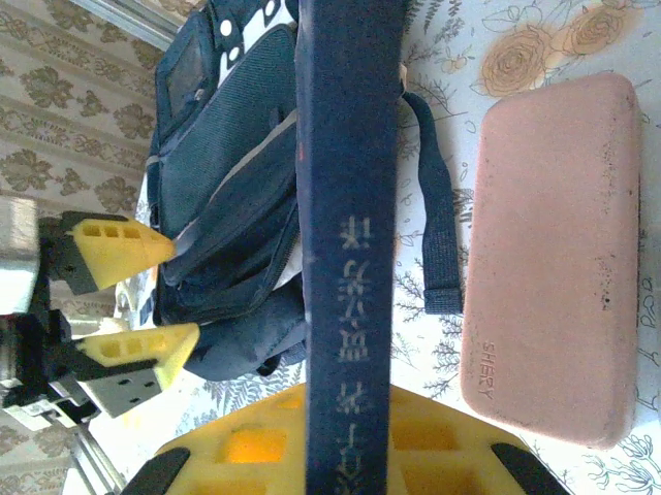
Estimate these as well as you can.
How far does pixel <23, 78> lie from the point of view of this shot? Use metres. 0.629
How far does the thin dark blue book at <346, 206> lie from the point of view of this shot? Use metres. 0.048
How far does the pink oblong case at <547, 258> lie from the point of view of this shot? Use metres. 0.177
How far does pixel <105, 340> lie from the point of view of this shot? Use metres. 0.214
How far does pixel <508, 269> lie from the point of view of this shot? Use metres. 0.189
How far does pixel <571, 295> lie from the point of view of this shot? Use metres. 0.168
